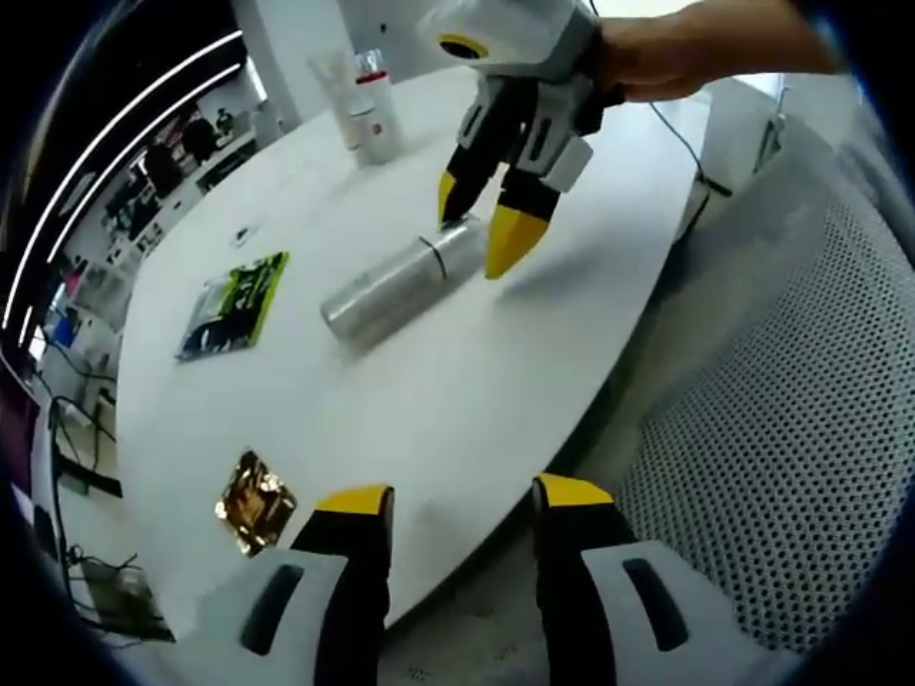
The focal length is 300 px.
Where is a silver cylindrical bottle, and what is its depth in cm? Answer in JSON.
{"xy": [411, 279], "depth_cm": 18.6}
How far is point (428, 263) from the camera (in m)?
0.187
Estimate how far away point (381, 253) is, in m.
0.236
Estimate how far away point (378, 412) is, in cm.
16.4
